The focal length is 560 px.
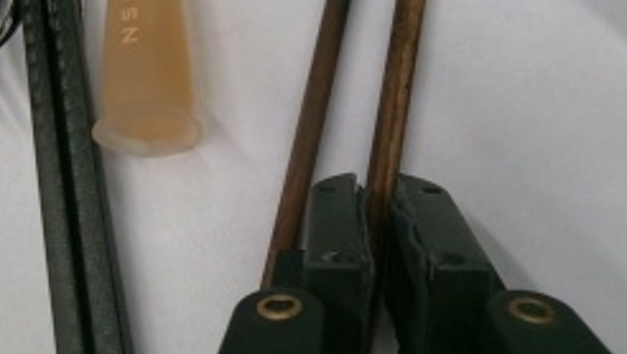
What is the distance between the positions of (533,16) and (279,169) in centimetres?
6.9

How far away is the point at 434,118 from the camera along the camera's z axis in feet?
0.39

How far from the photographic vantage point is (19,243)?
0.375 ft

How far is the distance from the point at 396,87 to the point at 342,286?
0.211 feet

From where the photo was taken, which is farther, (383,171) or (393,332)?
(383,171)

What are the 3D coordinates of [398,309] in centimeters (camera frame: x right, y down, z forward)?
(1.3, 2.0, 8.2)

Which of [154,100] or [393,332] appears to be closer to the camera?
[393,332]

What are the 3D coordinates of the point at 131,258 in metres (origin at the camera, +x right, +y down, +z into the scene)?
(-0.037, 0.017, 0.112)

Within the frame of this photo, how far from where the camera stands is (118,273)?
0.362 feet

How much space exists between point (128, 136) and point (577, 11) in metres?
0.10

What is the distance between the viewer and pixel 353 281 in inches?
2.71

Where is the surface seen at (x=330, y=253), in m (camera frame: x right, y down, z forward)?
(0.002, 0.010, 0.071)

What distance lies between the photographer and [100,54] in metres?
0.13

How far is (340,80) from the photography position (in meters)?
0.12

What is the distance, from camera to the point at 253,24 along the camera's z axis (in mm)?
130

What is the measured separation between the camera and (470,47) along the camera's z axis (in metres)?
0.13

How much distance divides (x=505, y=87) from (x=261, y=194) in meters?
0.06

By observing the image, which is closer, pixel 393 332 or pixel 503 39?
pixel 393 332

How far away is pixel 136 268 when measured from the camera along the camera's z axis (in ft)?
0.37

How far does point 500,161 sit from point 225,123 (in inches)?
2.34

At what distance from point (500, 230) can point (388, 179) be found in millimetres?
26
